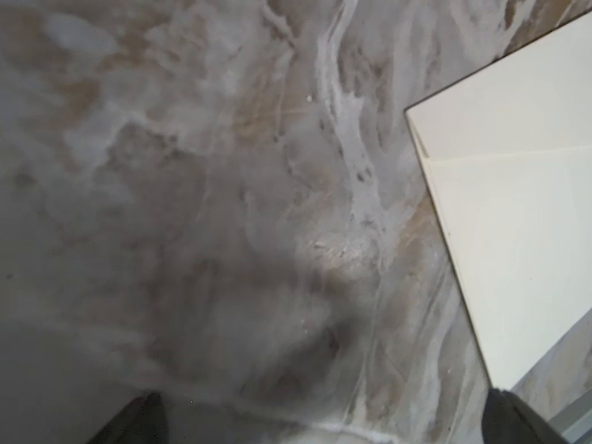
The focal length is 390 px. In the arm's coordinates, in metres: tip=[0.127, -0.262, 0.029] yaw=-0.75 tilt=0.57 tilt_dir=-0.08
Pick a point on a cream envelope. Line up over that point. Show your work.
Cream envelope: pixel (551, 222)
Where the gripper would land: (294, 373)
Error right in the picture ≈ 0.108 m
Error up in the picture ≈ 0.034 m
Picture right, in the arm's axes = (cos(yaw), sin(yaw)) = (cos(-0.75), sin(-0.75)) = (0.732, -0.682)
Picture up, in the arm's axes = (-sin(yaw), cos(yaw)) = (0.682, 0.732)
Move = error right * picture right + error up * picture up = 0.108 * (0.732, -0.682) + 0.034 * (0.682, 0.732) = (0.102, -0.049) m
Target = tip + move = (0.127, -0.262) + (0.102, -0.049) = (0.229, -0.311) m
Length of the move = sqrt(0.102^2 + (-0.049)^2) = 0.113 m
Lined up before the move (within 0.02 m)? 0.113 >= 0.02, so no
